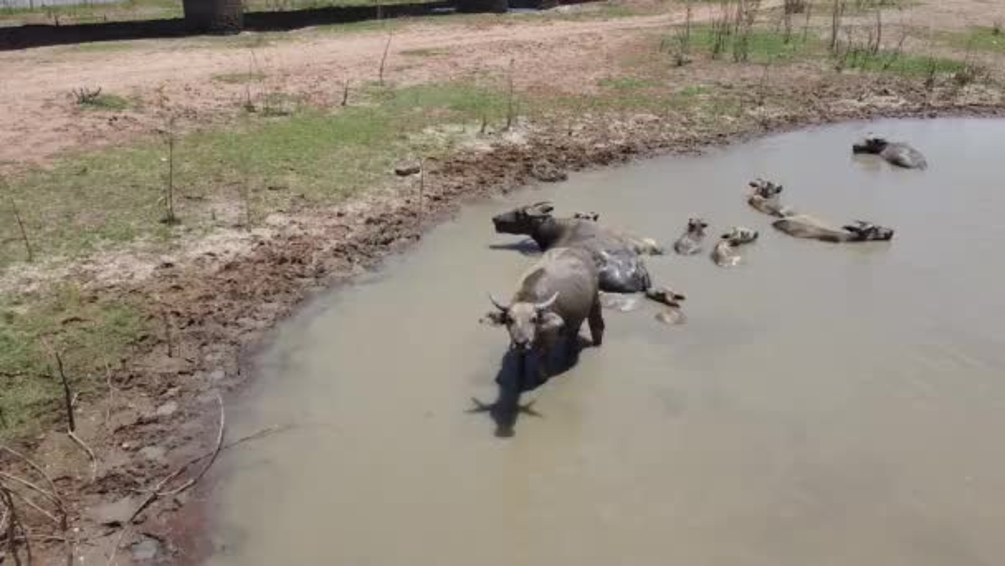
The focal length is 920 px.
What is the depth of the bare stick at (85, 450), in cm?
534.6
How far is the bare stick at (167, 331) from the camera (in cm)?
671.1
